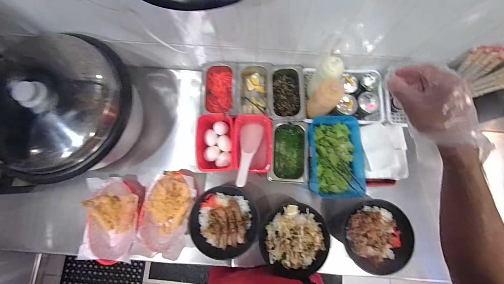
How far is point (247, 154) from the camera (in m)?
0.579
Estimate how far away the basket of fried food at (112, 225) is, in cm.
59.7
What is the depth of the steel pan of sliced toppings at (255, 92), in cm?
65.9
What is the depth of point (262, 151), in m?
0.582
